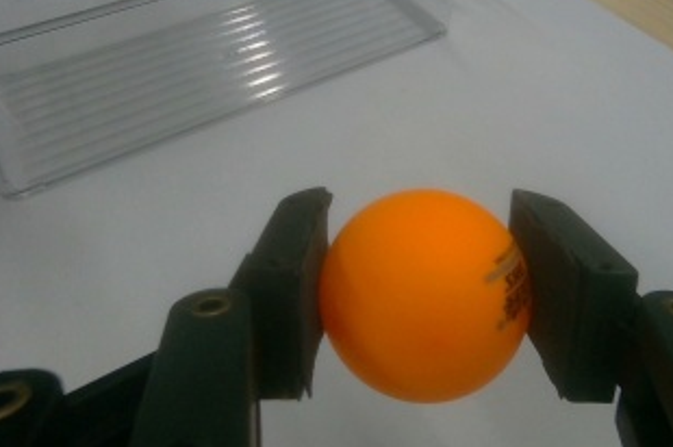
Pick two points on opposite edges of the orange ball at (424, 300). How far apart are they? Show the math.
Physical size ≈ 3.6 cm
Opposite edges: (424, 192), (424, 402)
Size in pixels = 402 − 192 = 210 px
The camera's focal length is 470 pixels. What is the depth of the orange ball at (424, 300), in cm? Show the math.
Distance from the camera = focal length × physical size / size in pixels = 470 × 3.6 / 210 = 8.1 cm
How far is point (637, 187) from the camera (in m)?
0.224
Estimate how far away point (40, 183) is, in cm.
21.5
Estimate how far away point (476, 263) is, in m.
0.077
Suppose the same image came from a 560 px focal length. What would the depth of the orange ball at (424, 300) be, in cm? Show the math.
Distance from the camera = focal length × physical size / size in pixels = 560 × 3.6 / 210 = 9.6 cm
